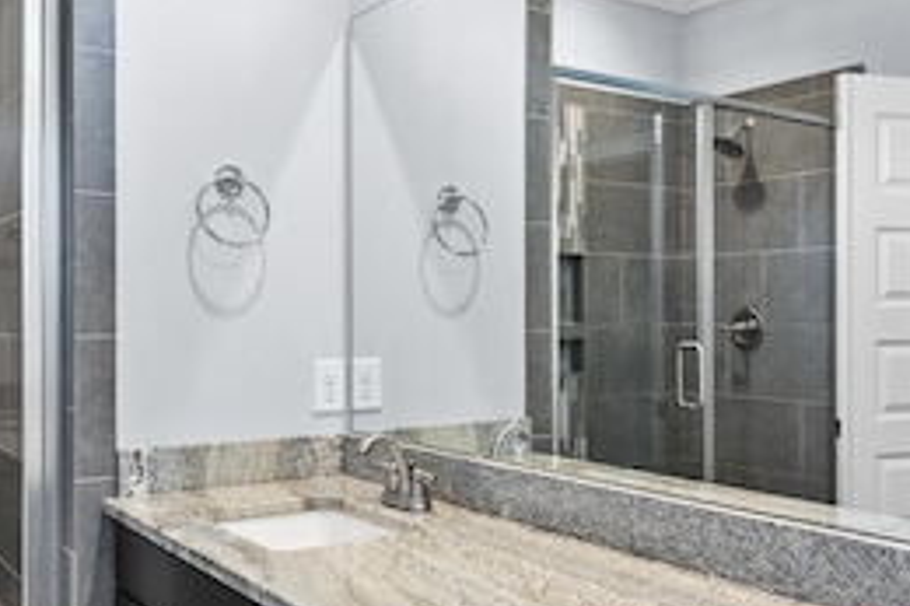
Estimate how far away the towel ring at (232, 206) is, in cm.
238.1
